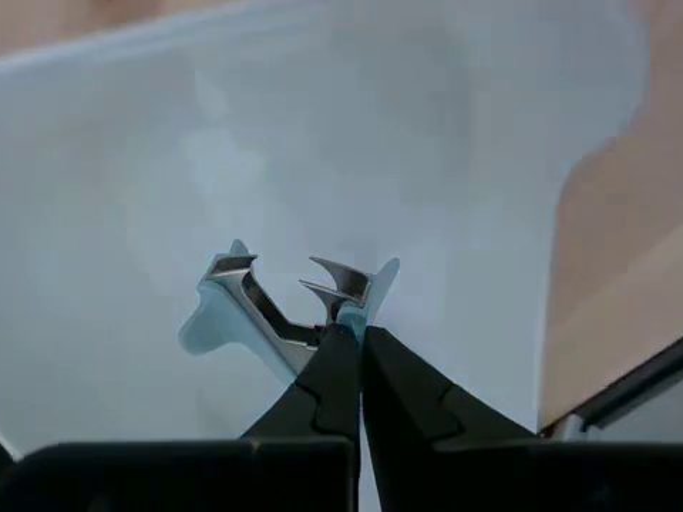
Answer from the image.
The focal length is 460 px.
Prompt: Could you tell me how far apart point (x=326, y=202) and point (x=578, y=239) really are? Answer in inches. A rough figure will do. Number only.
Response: 4

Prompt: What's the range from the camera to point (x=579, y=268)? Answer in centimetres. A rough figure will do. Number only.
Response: 18

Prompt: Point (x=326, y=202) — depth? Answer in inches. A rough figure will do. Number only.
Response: 7

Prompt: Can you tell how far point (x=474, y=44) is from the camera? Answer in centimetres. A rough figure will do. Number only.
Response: 14

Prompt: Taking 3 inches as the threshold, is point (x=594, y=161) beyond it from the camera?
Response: Yes.

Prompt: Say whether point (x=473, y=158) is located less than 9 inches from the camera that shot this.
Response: Yes.

